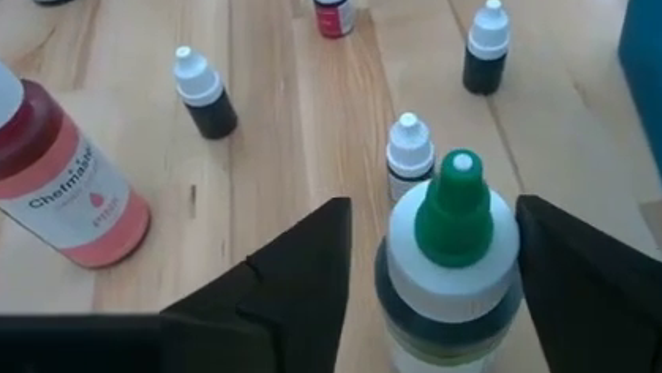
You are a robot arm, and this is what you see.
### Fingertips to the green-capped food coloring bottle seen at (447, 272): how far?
About 14 mm from the green-capped food coloring bottle seen at (447, 272).

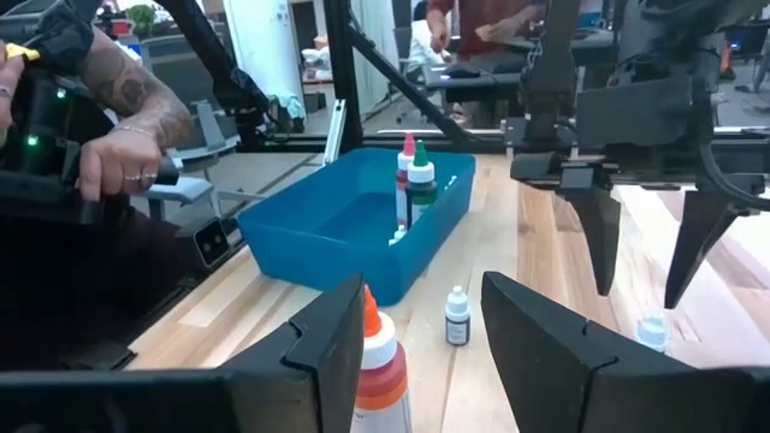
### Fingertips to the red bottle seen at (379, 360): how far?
About 96 mm from the red bottle seen at (379, 360).

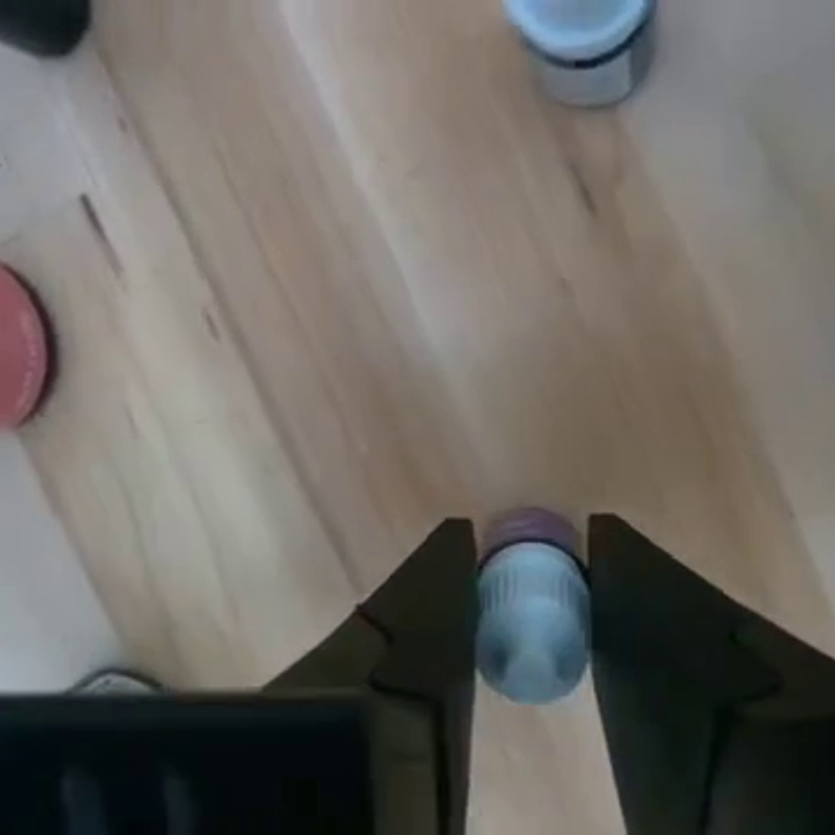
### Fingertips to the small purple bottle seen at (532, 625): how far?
About 23 mm from the small purple bottle seen at (532, 625).

